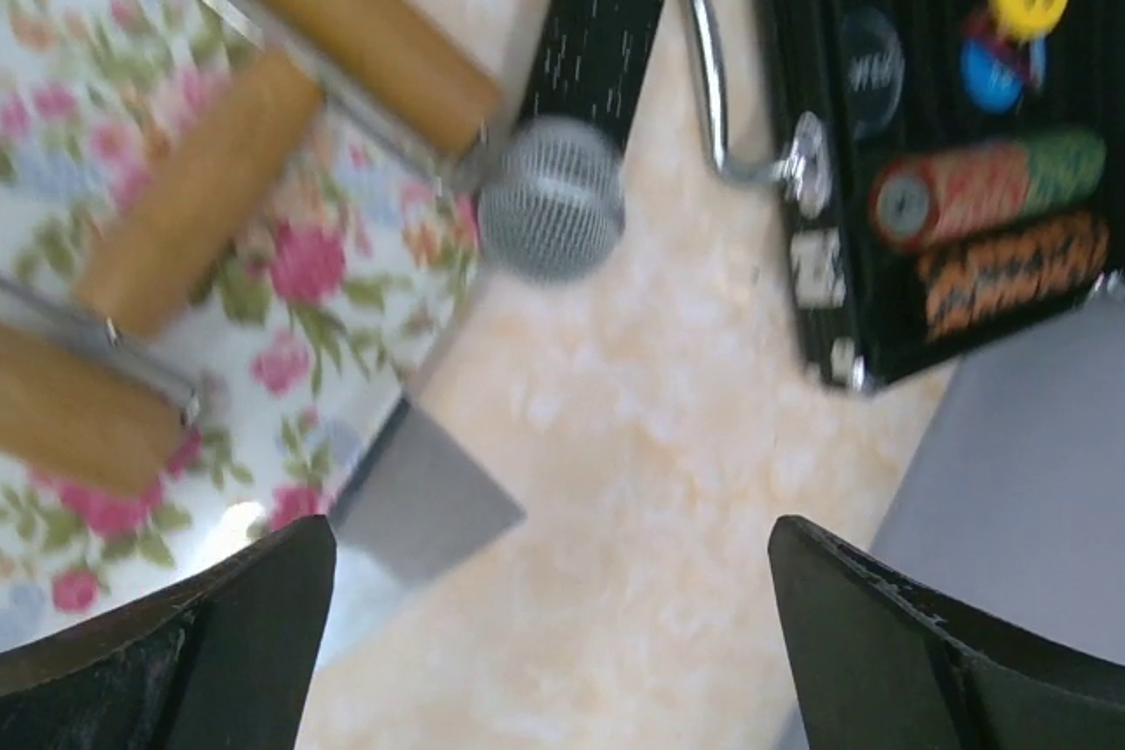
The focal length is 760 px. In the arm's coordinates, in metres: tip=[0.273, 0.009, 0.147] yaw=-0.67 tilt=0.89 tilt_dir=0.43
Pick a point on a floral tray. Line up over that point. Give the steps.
Floral tray: at (30, 100)
Going straight down, the gripper lands at: (370, 445)
Gap right in the picture ≈ -0.094 m
Gap up in the picture ≈ 0.102 m
Picture right, in the arm's axes = (cos(yaw), sin(yaw)) = (cos(-0.67), sin(-0.67)) = (0.784, -0.621)
Picture up, in the arm's axes = (-sin(yaw), cos(yaw)) = (0.621, 0.784)
Move = gap right × picture right + gap up × picture up = -0.094 × (0.784, -0.621) + 0.102 × (0.621, 0.784) = (-0.010, 0.138) m
Target = tip + move = (0.273, 0.009) + (-0.010, 0.138) = (0.263, 0.147) m
Length of the move = √((-0.010)² + 0.138²) = 0.138 m
Already lined up (within 0.02 m)? 0.138 ≥ 0.02, so no
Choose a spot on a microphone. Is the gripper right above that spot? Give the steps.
Microphone: at (553, 184)
Going straight down, the gripper lands at: (370, 445)
Gap right in the picture ≈ 0.044 m
Gap up in the picture ≈ 0.086 m
Picture right, in the arm's axes = (cos(yaw), sin(yaw)) = (cos(-0.67), sin(-0.67)) = (0.784, -0.621)
Picture up, in the arm's axes = (-sin(yaw), cos(yaw)) = (0.621, 0.784)
Move = gap right × picture right + gap up × picture up = 0.044 × (0.784, -0.621) + 0.086 × (0.621, 0.784) = (0.088, 0.040) m
Target = tip + move = (0.273, 0.009) + (0.088, 0.040) = (0.361, 0.049) m
Length of the move = √(0.088² + 0.040²) = 0.097 m
Lined up (within 0.02 m)? 0.097 ≥ 0.02, so no
